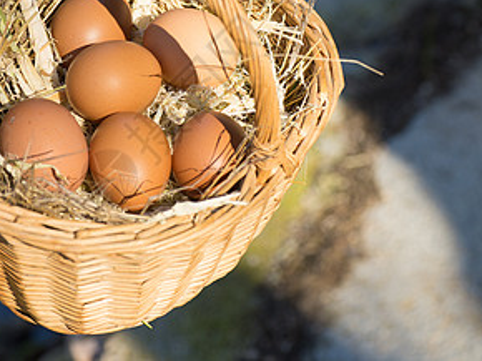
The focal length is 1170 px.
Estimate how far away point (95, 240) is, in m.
0.54
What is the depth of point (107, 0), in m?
0.71
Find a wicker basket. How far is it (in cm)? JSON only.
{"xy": [150, 247], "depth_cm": 54.8}
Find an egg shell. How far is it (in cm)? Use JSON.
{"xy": [130, 160], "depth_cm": 62.9}
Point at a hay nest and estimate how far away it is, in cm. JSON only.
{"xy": [29, 64], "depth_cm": 69.5}
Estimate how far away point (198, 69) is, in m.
0.71
